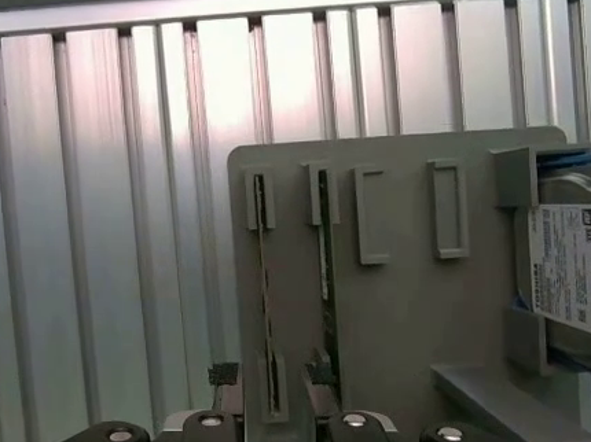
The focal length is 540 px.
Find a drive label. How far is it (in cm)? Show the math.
Pixel: (577, 243)
Edges: (575, 205), (580, 328)
Span in pixels = √((580 - 575)² + (328 - 205)²) = 123 px
Physical span ≈ 6.1 cm
Depth = focal length · physical span / span in pixels = 540 · 6.1 / 123 = 26.8 cm
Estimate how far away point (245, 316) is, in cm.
32.1
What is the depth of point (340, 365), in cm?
30.4
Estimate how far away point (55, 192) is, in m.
0.327
